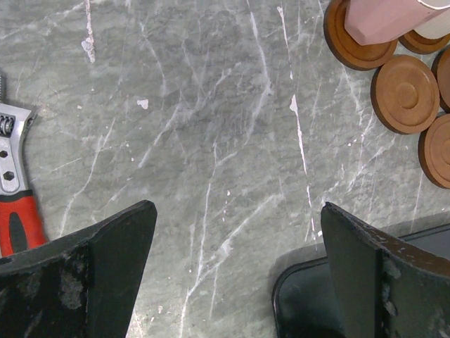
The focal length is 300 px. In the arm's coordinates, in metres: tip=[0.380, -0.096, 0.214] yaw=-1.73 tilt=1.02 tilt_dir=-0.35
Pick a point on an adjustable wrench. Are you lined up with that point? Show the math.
Adjustable wrench: pixel (0, 122)
Going straight down, the gripper lands at: (191, 204)
Offset right in the image: about -0.182 m
Offset up in the image: about 0.073 m
Image right, in the arm's axes = (cos(yaw), sin(yaw)) = (cos(-1.73), sin(-1.73)) = (-0.159, -0.987)
Image up, in the arm's axes = (-sin(yaw), cos(yaw)) = (0.987, -0.159)
Move = offset right * image right + offset up * image up = -0.182 * (-0.159, -0.987) + 0.073 * (0.987, -0.159) = (0.101, 0.168) m
Target = tip + move = (0.380, -0.096) + (0.101, 0.168) = (0.481, 0.072) m
Length of the move = sqrt(0.101^2 + 0.168^2) = 0.196 m
Lined up (within 0.02 m)? 0.196 >= 0.02, so no
